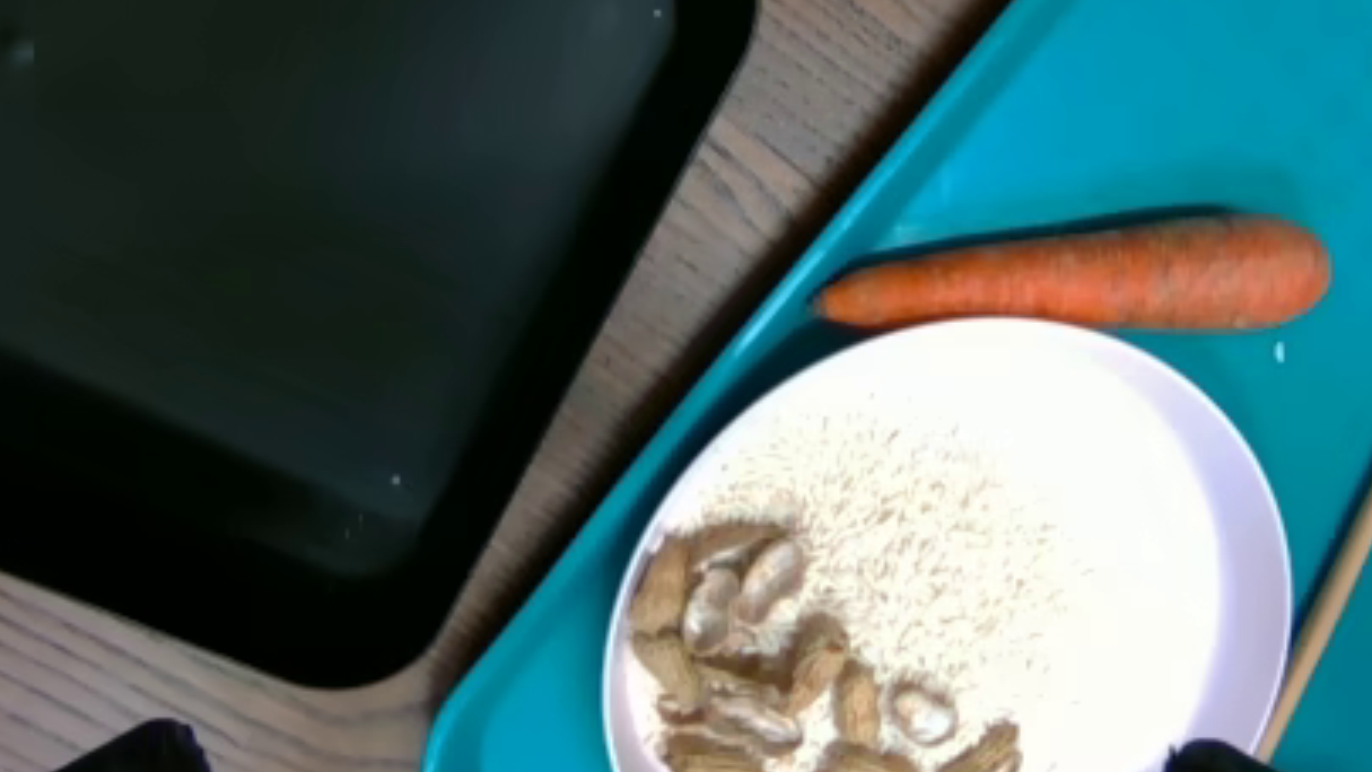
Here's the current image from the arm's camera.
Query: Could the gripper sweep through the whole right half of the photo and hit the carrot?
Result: yes
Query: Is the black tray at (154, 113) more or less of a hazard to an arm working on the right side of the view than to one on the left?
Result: less
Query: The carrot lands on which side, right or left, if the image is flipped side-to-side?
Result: left
